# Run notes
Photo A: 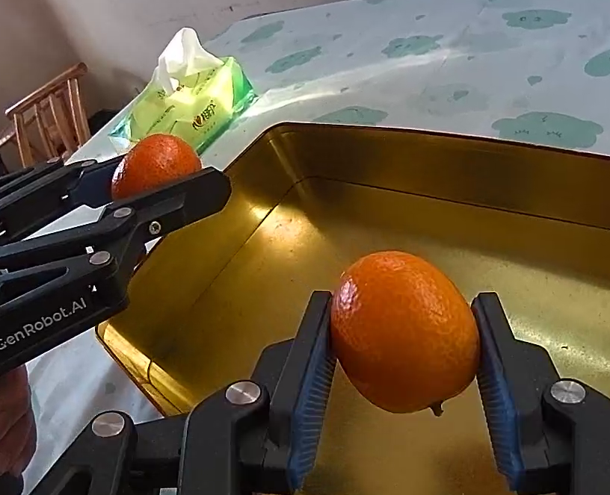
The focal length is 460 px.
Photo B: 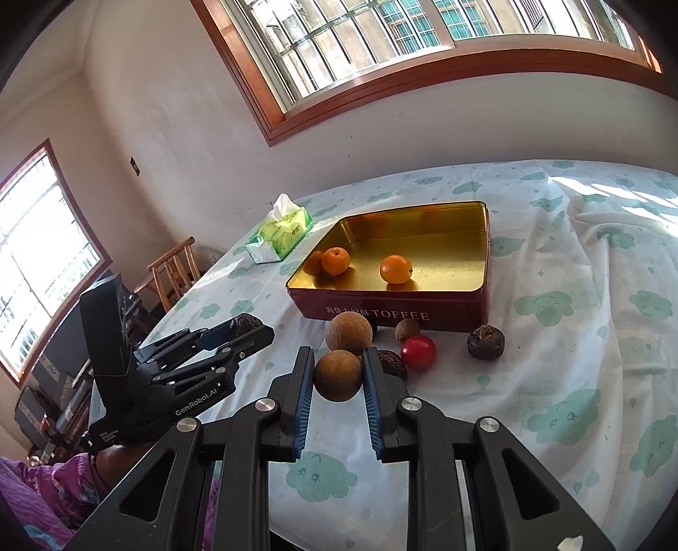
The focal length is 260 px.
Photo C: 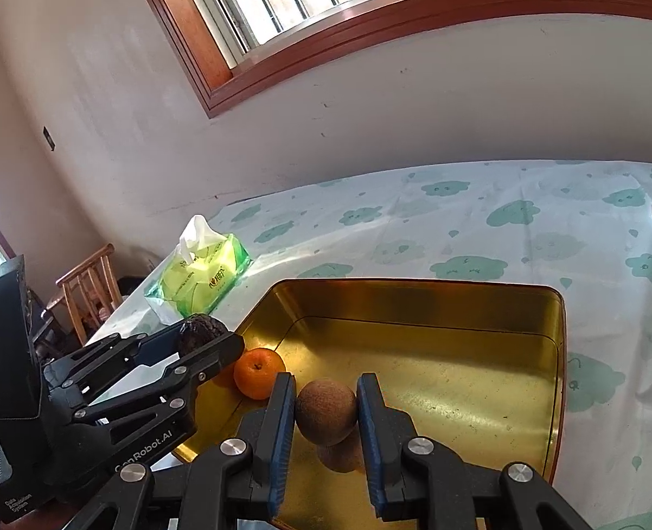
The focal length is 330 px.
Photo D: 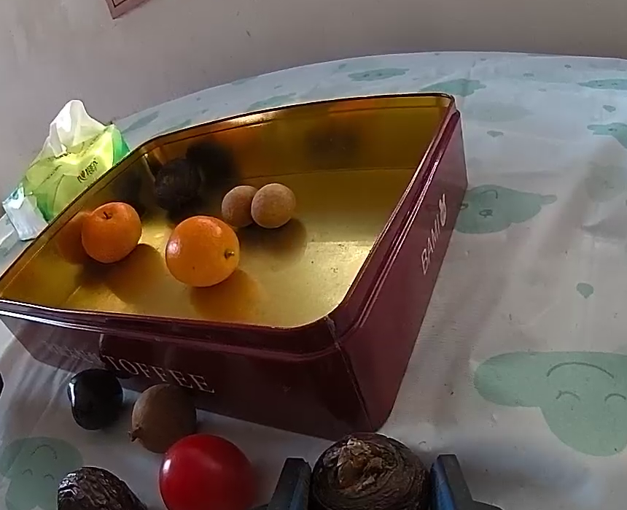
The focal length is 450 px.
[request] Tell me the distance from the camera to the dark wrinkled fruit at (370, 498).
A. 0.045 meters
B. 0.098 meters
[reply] B
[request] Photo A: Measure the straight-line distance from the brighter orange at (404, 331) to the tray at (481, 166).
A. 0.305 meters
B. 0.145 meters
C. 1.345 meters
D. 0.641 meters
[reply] B
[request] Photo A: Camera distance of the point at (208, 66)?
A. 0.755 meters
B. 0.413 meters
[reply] B
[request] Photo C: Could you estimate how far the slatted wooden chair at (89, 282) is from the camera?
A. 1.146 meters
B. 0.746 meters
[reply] A
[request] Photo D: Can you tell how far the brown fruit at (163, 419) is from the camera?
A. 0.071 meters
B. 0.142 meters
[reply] B
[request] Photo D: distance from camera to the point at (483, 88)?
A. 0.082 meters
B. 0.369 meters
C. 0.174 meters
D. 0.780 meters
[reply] B
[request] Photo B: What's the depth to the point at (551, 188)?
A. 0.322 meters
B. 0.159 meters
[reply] A
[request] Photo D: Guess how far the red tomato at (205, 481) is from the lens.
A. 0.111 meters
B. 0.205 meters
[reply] A
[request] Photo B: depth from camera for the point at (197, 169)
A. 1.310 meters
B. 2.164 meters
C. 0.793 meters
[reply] A
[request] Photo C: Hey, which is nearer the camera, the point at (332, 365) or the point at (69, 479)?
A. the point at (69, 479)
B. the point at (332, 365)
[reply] A
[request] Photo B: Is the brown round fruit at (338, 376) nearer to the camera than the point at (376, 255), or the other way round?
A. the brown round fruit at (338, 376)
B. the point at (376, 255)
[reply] A
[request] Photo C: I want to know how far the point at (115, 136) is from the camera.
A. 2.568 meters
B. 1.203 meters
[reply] B
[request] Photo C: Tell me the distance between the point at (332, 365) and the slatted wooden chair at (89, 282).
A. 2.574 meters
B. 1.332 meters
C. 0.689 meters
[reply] B
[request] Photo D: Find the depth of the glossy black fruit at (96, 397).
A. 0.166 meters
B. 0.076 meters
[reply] A
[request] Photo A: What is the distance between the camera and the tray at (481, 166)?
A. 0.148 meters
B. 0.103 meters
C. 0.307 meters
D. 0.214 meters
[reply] D
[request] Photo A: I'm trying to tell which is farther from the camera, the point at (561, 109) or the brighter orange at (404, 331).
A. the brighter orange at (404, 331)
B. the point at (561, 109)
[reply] B
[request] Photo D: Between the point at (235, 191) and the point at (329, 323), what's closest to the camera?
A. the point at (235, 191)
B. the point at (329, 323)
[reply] B
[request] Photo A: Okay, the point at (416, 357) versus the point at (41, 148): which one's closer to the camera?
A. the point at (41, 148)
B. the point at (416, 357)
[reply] B
